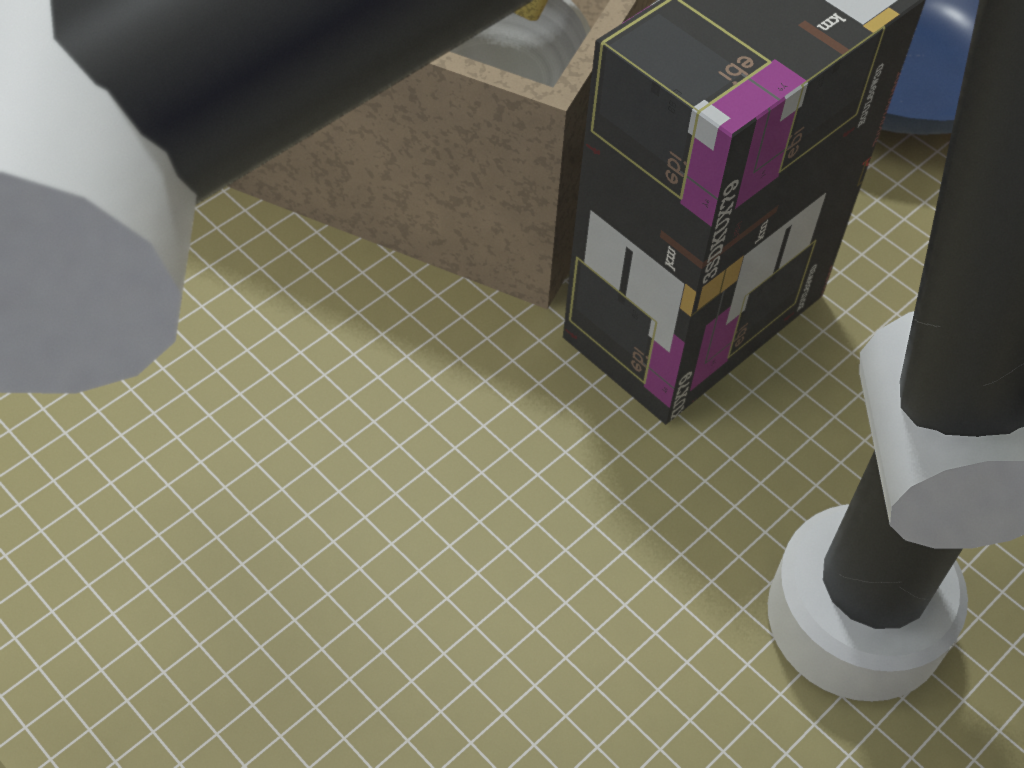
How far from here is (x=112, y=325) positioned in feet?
0.684

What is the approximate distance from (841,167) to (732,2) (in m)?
0.089

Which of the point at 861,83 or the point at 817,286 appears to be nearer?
the point at 861,83

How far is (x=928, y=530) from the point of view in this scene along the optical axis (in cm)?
42.4

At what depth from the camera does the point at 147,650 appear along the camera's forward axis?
522 mm

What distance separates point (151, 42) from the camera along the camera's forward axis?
0.196 m

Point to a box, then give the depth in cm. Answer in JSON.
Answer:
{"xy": [721, 179], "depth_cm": 46.7}

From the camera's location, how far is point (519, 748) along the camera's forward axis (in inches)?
19.91

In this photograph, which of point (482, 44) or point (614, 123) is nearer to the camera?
point (614, 123)

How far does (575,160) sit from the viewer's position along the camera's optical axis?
567 millimetres

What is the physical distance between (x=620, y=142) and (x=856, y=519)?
15.5 cm

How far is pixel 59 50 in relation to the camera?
19.7 cm

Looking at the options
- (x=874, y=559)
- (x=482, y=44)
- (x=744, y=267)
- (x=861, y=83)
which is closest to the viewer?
(x=874, y=559)

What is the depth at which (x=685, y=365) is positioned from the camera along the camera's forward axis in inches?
21.98

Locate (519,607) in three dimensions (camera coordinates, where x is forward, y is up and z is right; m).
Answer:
(0.538, -0.086, 0.003)

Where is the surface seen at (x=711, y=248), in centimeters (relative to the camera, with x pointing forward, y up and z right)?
(49.9, 4.8, 7.1)

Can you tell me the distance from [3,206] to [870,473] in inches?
12.94

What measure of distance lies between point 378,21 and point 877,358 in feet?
0.885
